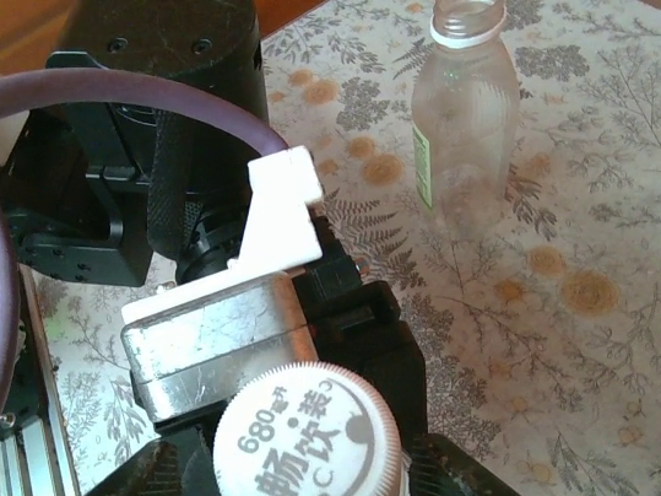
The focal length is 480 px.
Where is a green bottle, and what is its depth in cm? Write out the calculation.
Pixel: (464, 123)
Opposite edges: (412, 112), (518, 112)
Apparent size = 518 - 412 = 106 px
Actual size ≈ 6.8 cm
Distance = focal length · actual size / apparent size = 480 · 6.8 / 106 = 30.8 cm
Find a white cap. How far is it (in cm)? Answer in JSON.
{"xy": [308, 458], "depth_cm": 7.1}
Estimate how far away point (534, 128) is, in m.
0.448
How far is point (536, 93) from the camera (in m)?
0.465
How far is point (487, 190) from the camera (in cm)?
37.0
